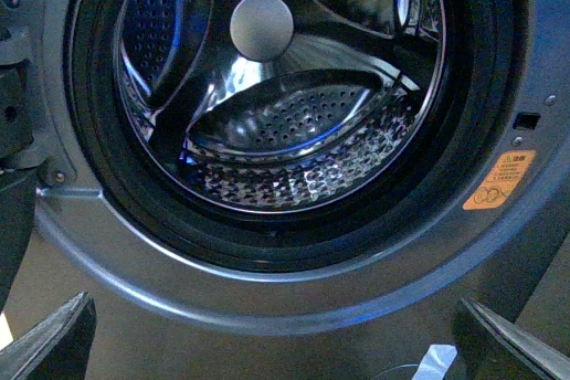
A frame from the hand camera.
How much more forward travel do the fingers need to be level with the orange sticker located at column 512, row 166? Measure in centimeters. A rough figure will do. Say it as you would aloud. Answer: twenty-nine centimetres
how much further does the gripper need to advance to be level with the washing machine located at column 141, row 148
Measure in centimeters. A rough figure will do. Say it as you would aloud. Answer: thirty-six centimetres
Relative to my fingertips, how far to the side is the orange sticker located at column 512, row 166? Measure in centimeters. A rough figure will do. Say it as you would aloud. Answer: right by twenty-five centimetres
